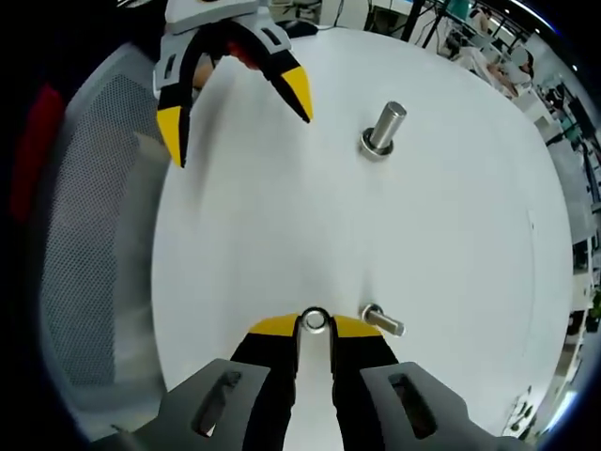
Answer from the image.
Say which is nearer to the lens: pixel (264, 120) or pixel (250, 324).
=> pixel (250, 324)
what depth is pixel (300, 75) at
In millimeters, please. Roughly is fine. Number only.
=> 126
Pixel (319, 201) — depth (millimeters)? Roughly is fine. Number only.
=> 178
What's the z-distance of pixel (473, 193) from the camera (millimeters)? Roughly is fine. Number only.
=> 191
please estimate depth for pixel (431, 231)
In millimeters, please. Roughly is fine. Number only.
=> 177
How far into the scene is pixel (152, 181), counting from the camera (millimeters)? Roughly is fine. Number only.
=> 196
